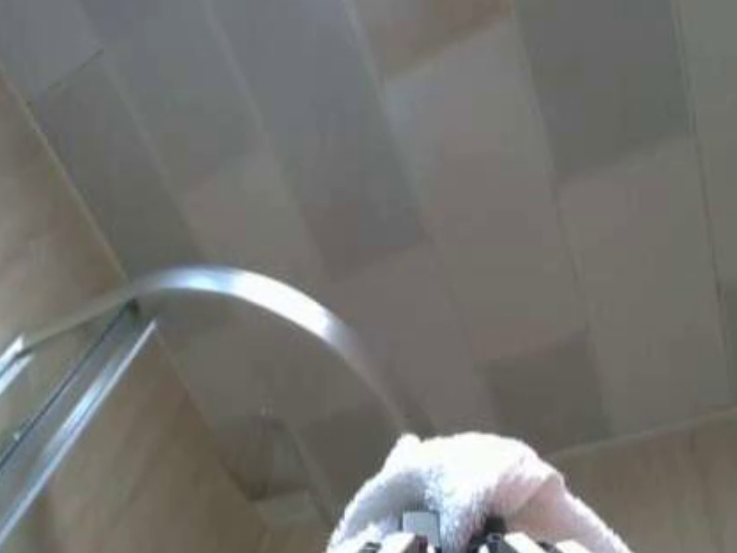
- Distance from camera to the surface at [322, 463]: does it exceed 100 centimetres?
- yes
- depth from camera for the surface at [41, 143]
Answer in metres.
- 1.659 metres
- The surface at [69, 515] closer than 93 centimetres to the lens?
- no
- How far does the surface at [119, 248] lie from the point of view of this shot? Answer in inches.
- 68.3 inches
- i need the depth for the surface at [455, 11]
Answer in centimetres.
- 123.5 centimetres
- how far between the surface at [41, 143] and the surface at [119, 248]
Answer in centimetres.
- 27.5 centimetres
